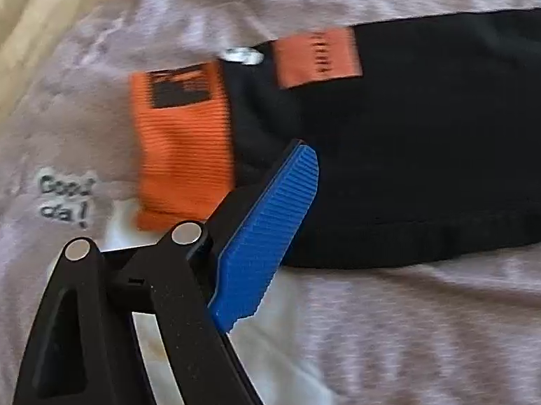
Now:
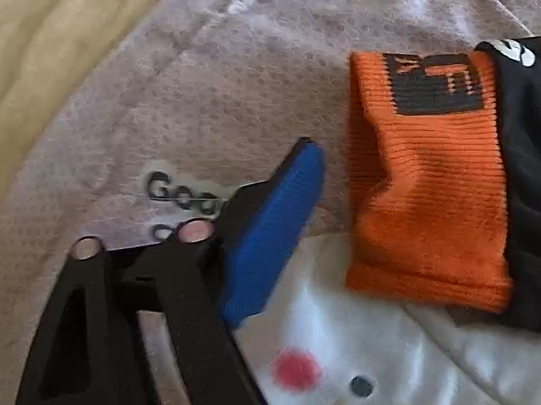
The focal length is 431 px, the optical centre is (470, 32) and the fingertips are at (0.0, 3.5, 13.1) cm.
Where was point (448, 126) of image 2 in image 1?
[186, 113]
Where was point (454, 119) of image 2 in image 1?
[190, 108]
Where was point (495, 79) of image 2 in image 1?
[221, 77]
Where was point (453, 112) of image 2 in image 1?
[189, 103]
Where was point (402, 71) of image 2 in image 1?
[157, 81]
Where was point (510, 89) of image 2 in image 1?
[233, 83]
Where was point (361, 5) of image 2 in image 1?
[159, 42]
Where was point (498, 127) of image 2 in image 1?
[224, 111]
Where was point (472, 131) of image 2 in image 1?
[204, 115]
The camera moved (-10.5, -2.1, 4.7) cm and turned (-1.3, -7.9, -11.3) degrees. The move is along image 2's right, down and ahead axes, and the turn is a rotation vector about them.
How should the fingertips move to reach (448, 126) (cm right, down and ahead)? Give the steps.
In image 1: (186, 113)
Lens distortion: too large to triangulate
Estimated depth ≈ 13.5 cm
Right of the camera = (x - centre x) · depth / focal length = (448 - 470) · 13.5 / 431 = -0.7 cm
Down from the camera = (y - centre y) · depth / focal length = (126 - 32) · 13.5 / 431 = 2.9 cm
From the fingertips = (right, down, depth) - fingertips = (-0.7, 2.9, 13.5) - (0.0, 3.5, 13.1) = (-0.7, -0.6, 0.4) cm
Between the fingers? maybe
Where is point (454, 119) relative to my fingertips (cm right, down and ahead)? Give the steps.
In image 1: (190, 108)
Lens distortion: too large to triangulate
Estimated depth ≈ 13.7 cm
Right of the camera = (x - centre x) · depth / focal length = (454 - 470) · 13.7 / 431 = -0.5 cm
Down from the camera = (y - centre y) · depth / focal length = (119 - 32) · 13.7 / 431 = 2.8 cm
From the fingertips = (right, down, depth) - fingertips = (-0.5, 2.8, 13.7) - (0.0, 3.5, 13.1) = (-0.5, -0.7, 0.6) cm
Between the fingers? maybe
